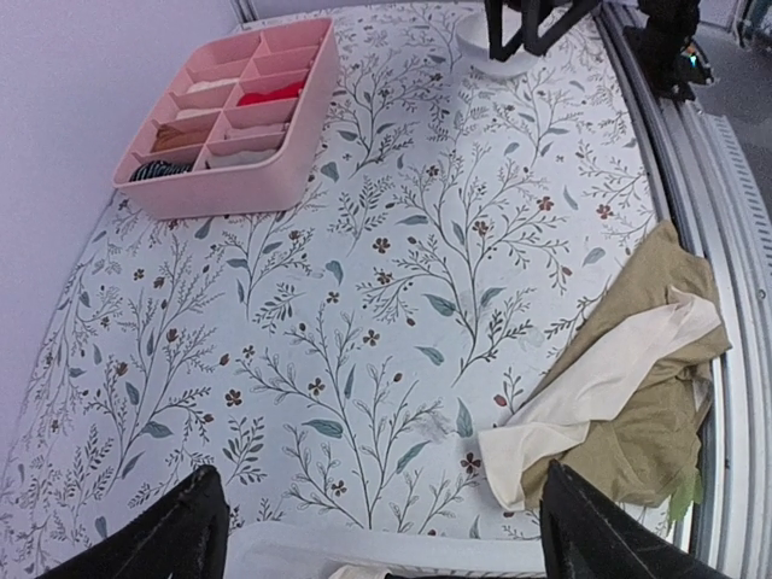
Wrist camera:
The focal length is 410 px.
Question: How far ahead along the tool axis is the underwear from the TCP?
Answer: Approximately 15.8 cm.

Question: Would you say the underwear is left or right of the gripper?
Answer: Right.

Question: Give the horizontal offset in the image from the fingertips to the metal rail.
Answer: Right by 34.1 cm.

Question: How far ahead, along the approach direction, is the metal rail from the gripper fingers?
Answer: Approximately 19.8 cm.

